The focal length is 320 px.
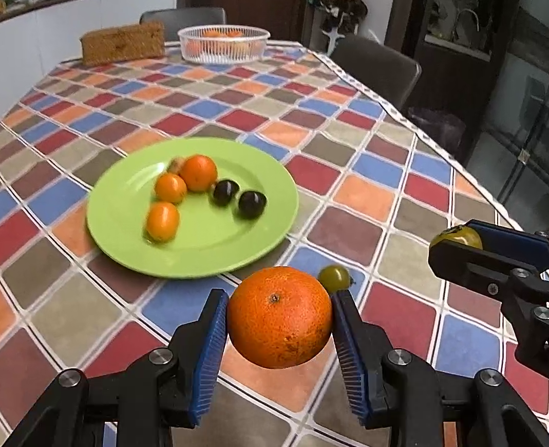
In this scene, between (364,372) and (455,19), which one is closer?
(364,372)

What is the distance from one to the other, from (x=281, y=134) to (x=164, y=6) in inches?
64.71

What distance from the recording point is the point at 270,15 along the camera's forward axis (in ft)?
6.689

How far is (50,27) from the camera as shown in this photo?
1246mm

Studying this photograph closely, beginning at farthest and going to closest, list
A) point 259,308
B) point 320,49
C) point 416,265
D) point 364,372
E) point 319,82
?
point 320,49 > point 319,82 > point 416,265 > point 259,308 > point 364,372

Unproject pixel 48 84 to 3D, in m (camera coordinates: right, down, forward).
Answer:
(-0.617, -0.372, 0.632)

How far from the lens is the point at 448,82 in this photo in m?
1.925

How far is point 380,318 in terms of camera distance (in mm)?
247

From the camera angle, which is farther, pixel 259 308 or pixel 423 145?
pixel 423 145

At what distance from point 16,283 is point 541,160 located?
60.87 inches

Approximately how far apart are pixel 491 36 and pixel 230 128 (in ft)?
10.630

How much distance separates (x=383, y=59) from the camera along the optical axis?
2.224ft

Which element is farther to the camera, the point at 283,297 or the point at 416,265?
the point at 416,265

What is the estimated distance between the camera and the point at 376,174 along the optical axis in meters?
0.412

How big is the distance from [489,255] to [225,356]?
181 millimetres

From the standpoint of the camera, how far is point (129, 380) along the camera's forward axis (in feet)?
0.224

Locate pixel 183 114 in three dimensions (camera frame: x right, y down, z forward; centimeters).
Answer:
(-15.2, -18.0, 49.1)

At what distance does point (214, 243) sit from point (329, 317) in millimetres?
190

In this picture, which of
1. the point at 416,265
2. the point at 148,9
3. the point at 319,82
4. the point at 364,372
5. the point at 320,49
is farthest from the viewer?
the point at 320,49

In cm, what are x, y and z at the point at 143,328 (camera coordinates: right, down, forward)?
(-10.1, 8.1, 21.9)

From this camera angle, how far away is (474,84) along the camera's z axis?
1979 mm

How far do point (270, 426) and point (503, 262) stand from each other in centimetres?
16.8

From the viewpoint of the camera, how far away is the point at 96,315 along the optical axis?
219 millimetres
